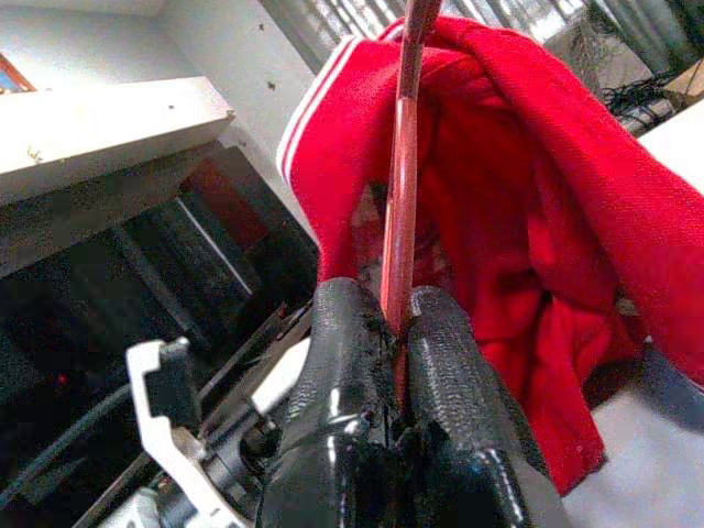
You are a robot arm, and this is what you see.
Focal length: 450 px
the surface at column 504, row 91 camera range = 6.7 inches
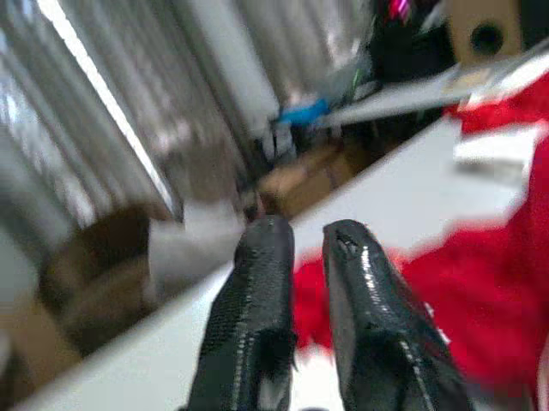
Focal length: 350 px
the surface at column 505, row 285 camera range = 9.8 inches
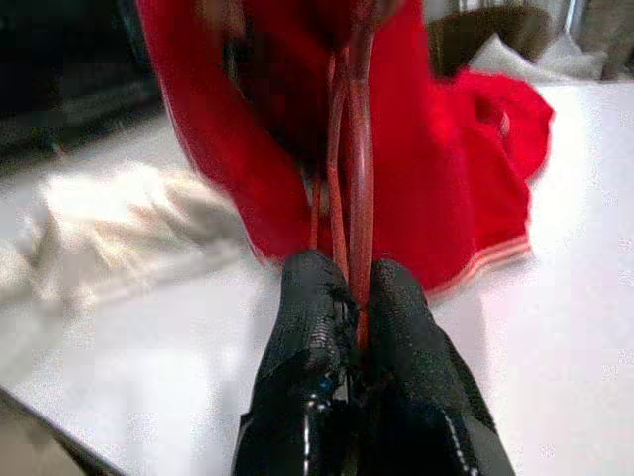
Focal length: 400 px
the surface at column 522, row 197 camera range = 11.5 inches
